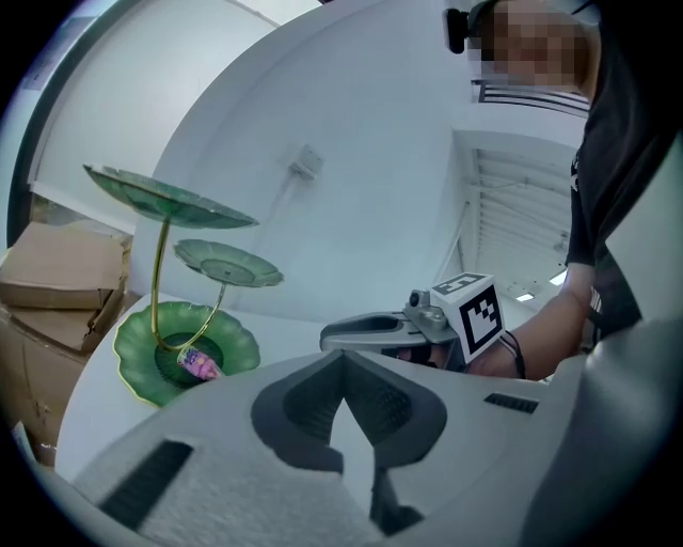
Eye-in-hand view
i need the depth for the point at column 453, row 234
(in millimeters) 1759 millimeters.
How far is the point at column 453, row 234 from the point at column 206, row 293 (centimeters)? 232.1 centimeters.
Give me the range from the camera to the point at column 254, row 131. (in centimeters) 33.5 centimeters.
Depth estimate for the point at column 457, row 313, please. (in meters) 0.122 meters.
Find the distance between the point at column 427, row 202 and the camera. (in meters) 1.031 meters.
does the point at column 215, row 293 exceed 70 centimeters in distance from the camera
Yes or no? No.
